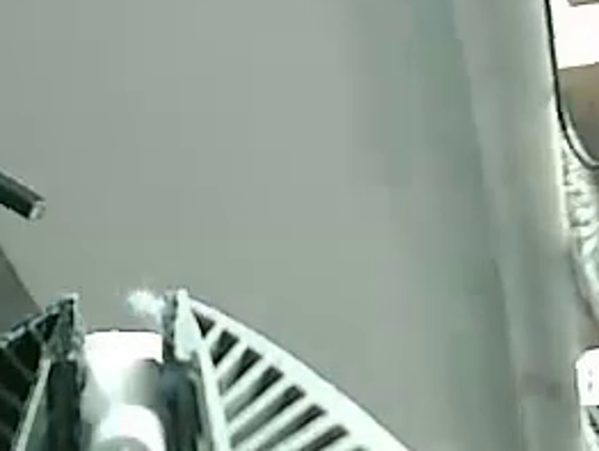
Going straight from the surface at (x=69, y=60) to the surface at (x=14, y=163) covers 6.5 cm.
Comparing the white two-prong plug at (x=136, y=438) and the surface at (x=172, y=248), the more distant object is the surface at (x=172, y=248).
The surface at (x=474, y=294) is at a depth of 53.8 cm.
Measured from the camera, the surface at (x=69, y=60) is 44.3 cm away.
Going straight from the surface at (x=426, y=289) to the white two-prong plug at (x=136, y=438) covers 42.7 cm.
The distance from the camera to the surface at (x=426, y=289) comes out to 53.9 cm.
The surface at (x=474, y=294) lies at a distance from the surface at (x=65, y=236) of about 20.8 cm.
